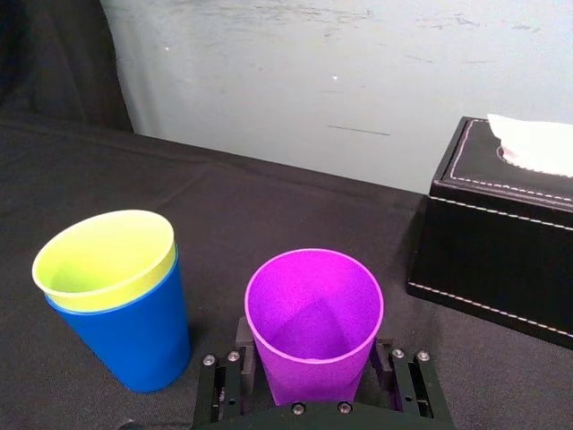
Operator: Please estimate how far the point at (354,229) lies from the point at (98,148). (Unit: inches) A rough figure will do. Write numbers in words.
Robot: fifteen inches
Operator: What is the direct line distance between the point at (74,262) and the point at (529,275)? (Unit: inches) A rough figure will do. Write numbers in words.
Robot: ten inches
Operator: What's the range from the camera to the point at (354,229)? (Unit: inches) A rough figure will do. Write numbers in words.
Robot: thirteen inches
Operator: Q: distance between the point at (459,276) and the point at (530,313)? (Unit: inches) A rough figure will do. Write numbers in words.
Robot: two inches
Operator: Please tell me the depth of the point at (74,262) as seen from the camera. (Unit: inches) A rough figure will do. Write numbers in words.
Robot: seven inches
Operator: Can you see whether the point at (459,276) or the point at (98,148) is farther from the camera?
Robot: the point at (98,148)
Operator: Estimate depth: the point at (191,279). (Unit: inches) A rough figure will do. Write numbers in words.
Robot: eleven inches
